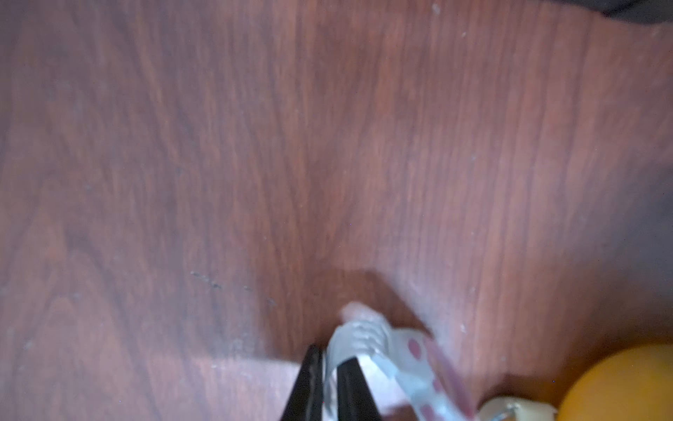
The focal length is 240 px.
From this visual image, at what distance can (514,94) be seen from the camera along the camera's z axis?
84 mm

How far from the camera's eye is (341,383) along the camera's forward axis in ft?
0.25

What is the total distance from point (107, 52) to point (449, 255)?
13.7 centimetres

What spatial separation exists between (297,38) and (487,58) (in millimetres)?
65

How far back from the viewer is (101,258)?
0.09 m

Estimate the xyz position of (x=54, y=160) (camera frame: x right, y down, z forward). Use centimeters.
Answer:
(-9.7, -1.8, 8.2)

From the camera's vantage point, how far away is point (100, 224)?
3.42 inches

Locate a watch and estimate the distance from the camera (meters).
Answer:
(363, 335), 0.088 meters

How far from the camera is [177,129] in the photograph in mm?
81

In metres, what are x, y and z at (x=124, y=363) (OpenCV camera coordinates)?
(-0.087, 0.058, 0.098)

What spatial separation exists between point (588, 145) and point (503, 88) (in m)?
0.04

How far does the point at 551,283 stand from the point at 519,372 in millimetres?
41

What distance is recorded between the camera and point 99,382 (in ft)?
0.33

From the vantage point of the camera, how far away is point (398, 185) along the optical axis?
8.8cm

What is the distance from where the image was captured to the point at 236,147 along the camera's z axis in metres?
0.08

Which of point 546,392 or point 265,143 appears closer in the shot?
point 265,143

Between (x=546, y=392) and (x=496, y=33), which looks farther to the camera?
(x=546, y=392)
